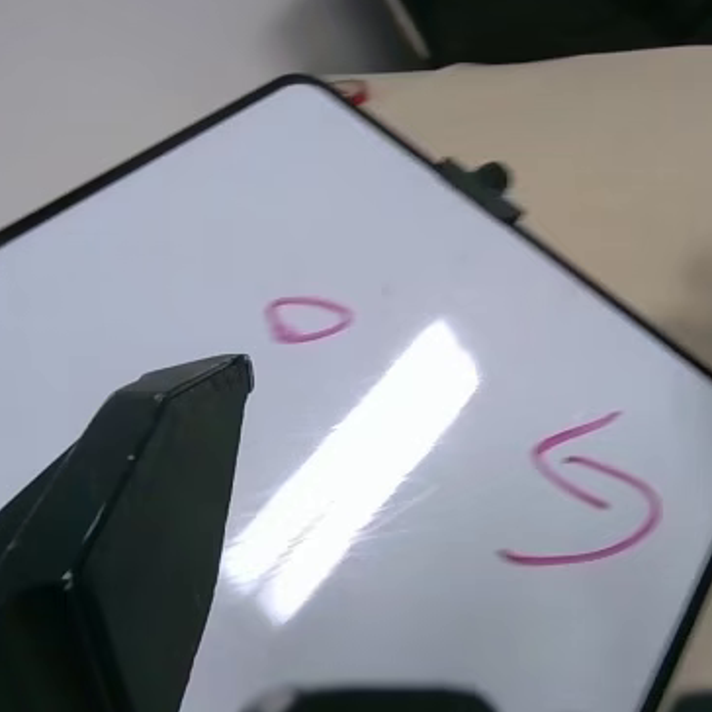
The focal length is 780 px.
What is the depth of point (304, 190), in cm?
25.6
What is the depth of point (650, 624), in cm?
21.7
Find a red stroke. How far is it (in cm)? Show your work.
Location: (284, 333)
Edges: (268, 320), (353, 320)
Apparent size = 353 - 268 = 85 px
Real size ≈ 2.5 cm
Distance from the camera = focal length × real size / apparent size = 780 × 2.5 / 85 = 22.9 cm
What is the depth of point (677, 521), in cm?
24.0
